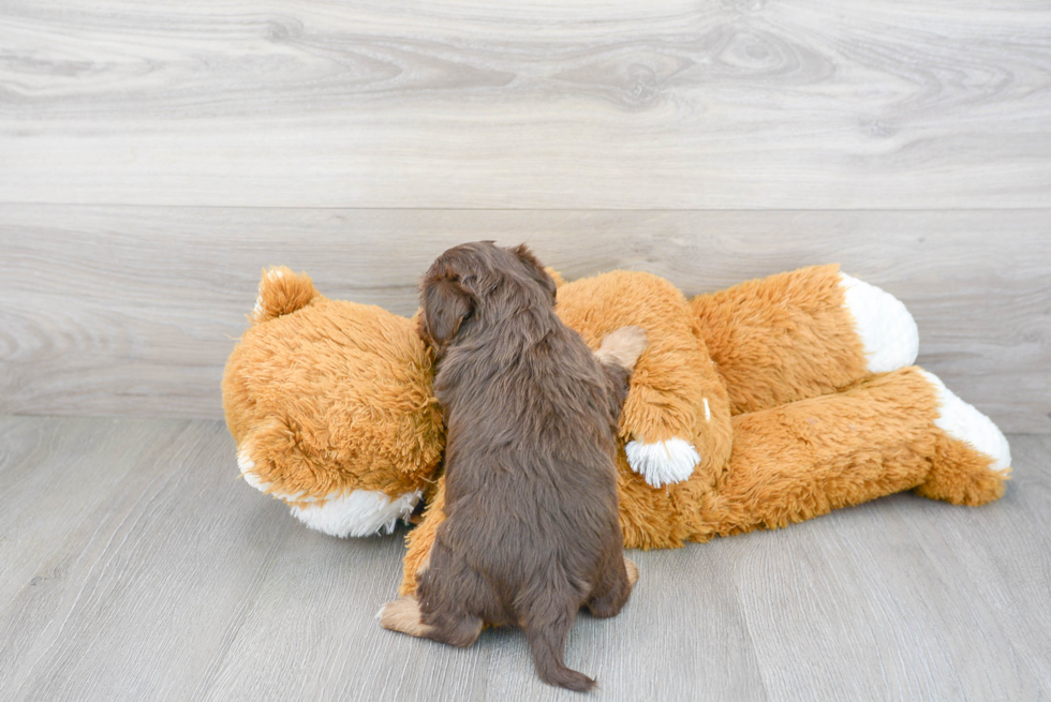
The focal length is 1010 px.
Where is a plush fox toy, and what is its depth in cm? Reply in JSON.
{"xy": [684, 421], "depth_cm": 67.8}
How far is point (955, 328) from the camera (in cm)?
82.8
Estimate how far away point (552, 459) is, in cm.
60.8
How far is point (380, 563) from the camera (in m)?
0.705
